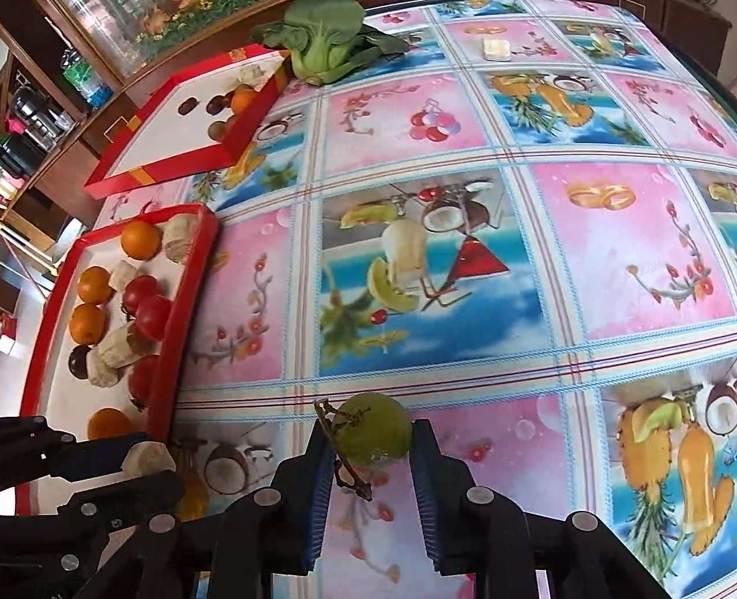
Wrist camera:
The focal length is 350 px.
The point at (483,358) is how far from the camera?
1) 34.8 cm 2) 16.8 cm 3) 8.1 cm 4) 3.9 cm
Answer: 2
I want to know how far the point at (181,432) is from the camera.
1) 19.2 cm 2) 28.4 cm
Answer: 1
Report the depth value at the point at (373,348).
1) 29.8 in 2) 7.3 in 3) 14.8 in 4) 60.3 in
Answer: 2
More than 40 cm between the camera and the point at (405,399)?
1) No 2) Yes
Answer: 1
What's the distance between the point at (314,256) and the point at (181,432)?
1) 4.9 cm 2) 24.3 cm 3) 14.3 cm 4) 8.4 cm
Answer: 3
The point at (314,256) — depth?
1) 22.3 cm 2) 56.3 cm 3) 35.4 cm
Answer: 1
